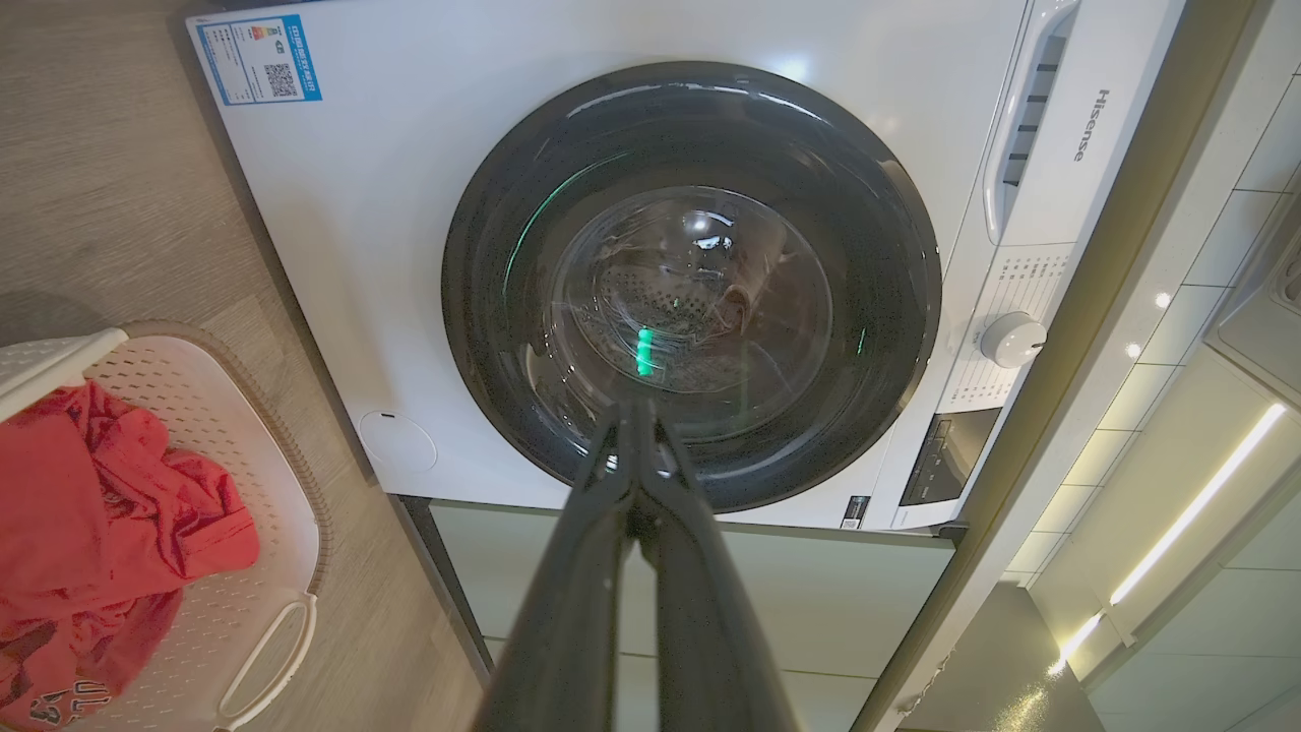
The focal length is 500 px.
What's the grasp width for the dial?
Answer:
About 5.0 cm.
What's the camera's distance to the dial?
Answer:
Somewhere near 45.7 cm.
